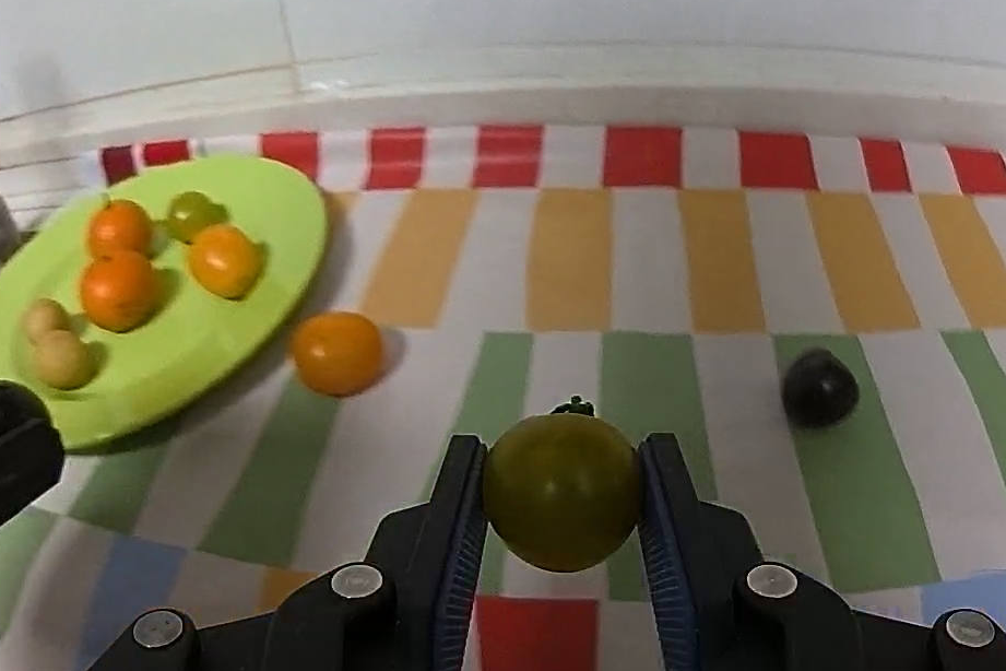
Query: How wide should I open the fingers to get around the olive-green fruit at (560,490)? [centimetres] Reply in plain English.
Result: The olive-green fruit at (560,490) has a width of 2.7 cm.
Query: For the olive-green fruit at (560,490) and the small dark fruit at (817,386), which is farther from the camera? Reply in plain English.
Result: Of the olive-green fruit at (560,490) and the small dark fruit at (817,386), the more distant from the viewpoint is the small dark fruit.
